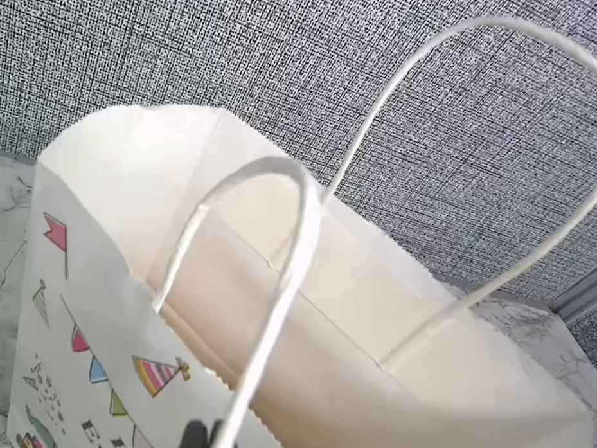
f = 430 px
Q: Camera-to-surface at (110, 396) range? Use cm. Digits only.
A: 14.9
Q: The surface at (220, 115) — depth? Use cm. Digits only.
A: 18.9
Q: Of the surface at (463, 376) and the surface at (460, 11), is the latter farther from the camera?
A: yes
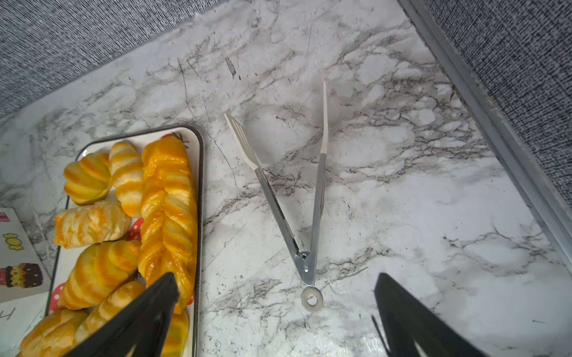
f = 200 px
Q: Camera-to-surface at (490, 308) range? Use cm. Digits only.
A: 21.3
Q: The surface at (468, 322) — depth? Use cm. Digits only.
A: 21.5
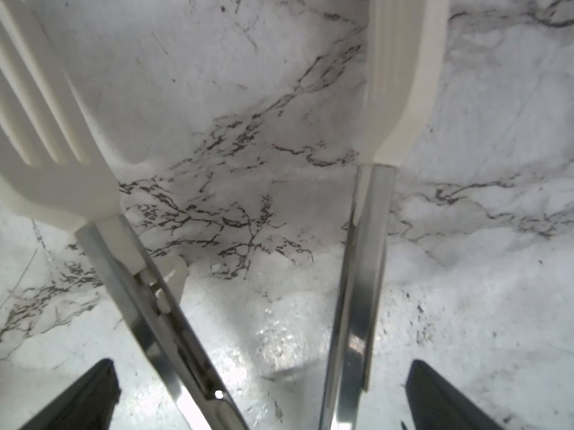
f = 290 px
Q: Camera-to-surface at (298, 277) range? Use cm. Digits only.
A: 12.7
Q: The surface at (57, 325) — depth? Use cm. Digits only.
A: 12.6
